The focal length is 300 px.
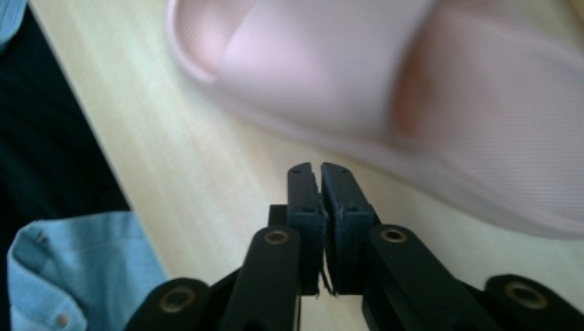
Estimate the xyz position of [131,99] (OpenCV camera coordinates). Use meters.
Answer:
(-0.103, -0.042, 0.192)

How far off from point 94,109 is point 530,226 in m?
0.270

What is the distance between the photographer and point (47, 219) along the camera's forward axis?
0.231 meters

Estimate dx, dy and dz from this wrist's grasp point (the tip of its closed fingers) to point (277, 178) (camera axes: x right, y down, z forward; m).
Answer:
(-0.017, 0.001, 0.069)

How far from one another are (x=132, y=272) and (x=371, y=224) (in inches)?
10.07

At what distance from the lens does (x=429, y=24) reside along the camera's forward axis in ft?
0.563

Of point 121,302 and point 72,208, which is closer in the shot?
point 72,208

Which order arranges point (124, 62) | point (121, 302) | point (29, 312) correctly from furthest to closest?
point (121, 302)
point (29, 312)
point (124, 62)

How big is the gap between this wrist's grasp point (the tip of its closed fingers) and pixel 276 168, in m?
0.071

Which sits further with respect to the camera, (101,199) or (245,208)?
(101,199)

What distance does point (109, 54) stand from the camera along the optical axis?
0.194m

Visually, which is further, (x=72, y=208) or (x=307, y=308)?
(x=72, y=208)

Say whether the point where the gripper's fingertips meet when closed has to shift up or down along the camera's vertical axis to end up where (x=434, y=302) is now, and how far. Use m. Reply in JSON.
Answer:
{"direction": "down", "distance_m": 0.018}

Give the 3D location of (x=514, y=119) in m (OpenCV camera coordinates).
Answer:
(0.122, -0.025, 0.163)

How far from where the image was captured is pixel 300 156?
179mm

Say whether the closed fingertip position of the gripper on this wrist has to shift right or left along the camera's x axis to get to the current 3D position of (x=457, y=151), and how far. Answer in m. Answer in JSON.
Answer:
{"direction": "right", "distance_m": 0.084}

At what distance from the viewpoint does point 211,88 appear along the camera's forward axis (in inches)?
7.33

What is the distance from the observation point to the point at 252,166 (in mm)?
183

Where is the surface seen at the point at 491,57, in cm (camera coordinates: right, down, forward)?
(11.2, -6.1, 16.7)

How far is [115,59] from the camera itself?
0.635ft

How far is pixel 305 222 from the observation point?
8.0 centimetres

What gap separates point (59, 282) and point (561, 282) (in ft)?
1.092

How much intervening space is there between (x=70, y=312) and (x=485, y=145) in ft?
0.995

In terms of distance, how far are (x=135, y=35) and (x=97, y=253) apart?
0.176 metres

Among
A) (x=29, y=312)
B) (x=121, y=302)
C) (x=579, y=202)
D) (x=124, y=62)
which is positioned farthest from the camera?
(x=121, y=302)

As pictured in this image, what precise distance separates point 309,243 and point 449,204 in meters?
0.122

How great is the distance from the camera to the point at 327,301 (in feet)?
0.575
